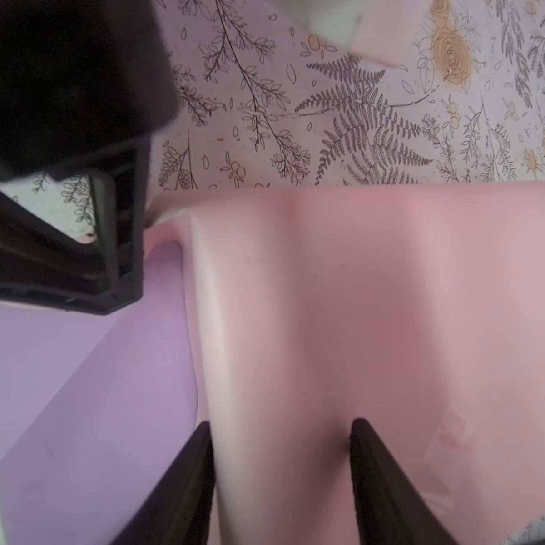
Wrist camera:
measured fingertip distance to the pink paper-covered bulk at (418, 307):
2.8 inches.
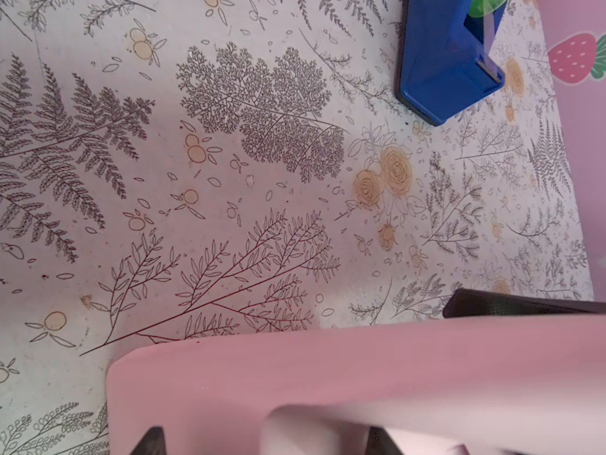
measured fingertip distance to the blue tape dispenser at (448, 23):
13.1 inches.
